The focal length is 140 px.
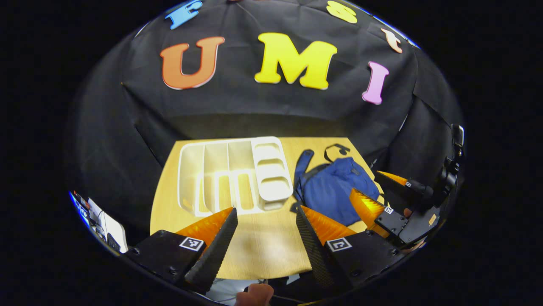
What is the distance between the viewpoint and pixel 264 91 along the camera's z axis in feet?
1.737

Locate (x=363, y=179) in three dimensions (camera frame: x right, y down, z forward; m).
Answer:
(0.423, 0.127, 0.501)

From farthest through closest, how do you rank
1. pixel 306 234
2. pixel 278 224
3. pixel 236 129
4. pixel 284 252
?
pixel 236 129
pixel 278 224
pixel 284 252
pixel 306 234

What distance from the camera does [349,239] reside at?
0.062 meters

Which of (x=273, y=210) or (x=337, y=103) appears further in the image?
(x=337, y=103)

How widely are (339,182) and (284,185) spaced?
268 mm

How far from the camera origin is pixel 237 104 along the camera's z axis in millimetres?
561

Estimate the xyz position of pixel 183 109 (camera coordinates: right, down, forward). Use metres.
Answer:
(-0.421, -0.245, 0.515)

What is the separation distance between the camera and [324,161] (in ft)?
2.195

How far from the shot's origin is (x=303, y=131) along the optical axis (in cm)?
76.4

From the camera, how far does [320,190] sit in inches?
19.28

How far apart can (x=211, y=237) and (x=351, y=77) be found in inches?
31.27

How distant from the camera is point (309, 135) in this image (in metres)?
0.797

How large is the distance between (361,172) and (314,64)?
596mm

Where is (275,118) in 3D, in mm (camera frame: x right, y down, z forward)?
(26, -207, 655)

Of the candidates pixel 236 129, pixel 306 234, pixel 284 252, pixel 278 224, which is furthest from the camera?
pixel 236 129

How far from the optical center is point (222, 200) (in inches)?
18.29

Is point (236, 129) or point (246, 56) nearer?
point (246, 56)

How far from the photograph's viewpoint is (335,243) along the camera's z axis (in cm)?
6.2

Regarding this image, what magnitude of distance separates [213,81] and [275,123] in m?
0.388

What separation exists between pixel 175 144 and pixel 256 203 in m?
0.568

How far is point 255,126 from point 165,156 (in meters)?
0.683

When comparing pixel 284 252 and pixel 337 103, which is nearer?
pixel 284 252
